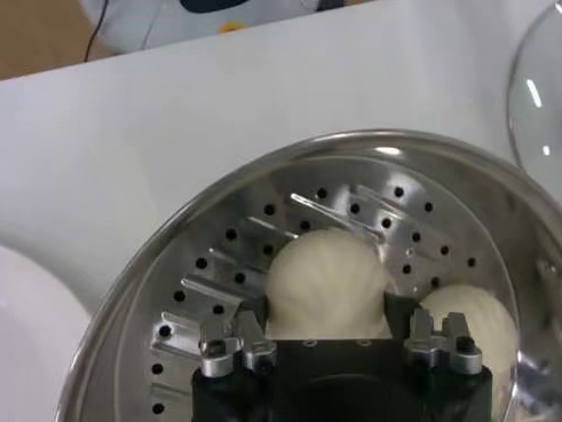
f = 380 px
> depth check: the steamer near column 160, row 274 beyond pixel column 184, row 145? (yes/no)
no
